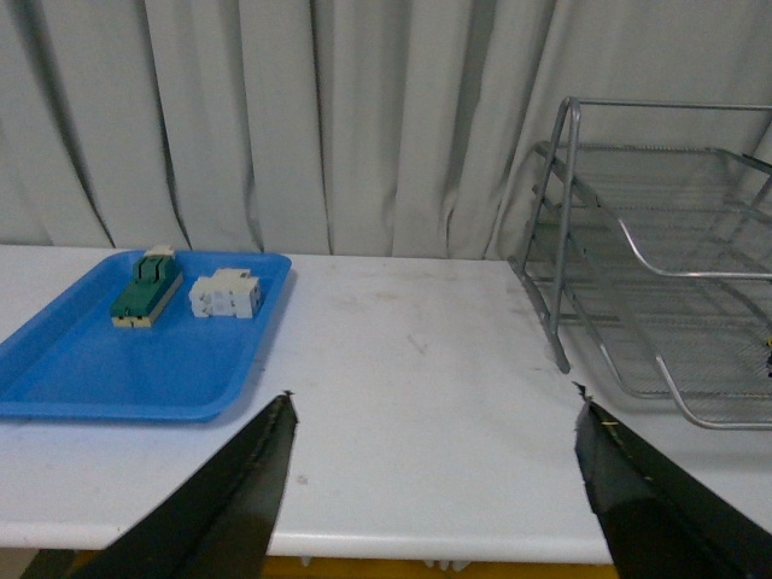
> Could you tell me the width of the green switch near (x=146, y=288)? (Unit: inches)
About 2.0 inches
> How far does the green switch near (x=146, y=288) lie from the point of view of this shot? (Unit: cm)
About 58.1 centimetres
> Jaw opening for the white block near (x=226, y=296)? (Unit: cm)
About 8.3 centimetres
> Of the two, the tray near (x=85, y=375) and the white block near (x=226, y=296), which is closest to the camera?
The tray
